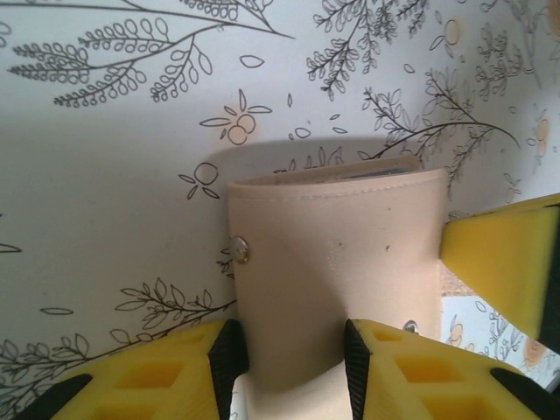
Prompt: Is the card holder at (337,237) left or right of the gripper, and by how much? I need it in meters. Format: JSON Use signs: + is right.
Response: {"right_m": 0.012}

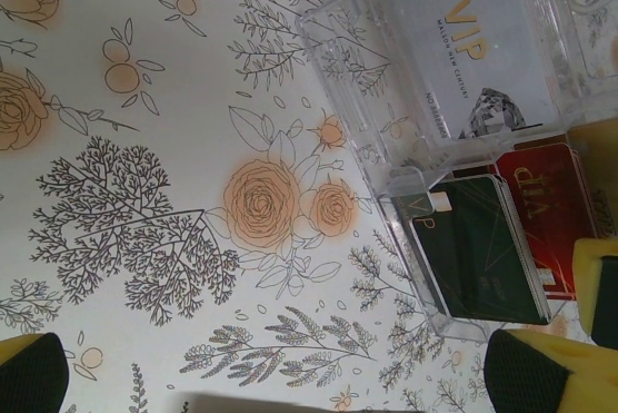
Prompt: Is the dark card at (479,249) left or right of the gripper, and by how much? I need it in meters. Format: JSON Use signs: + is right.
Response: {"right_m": 0.106}

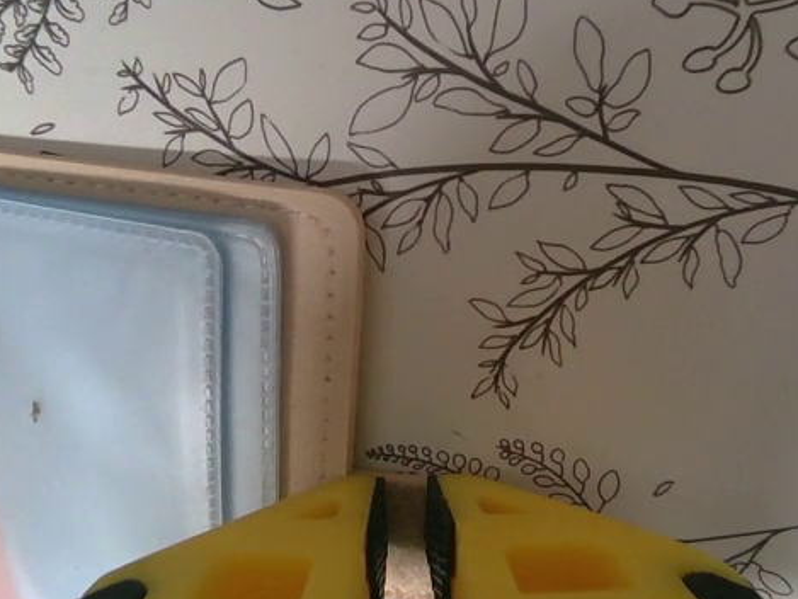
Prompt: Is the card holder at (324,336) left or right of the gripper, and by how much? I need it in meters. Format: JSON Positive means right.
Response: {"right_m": -0.011}

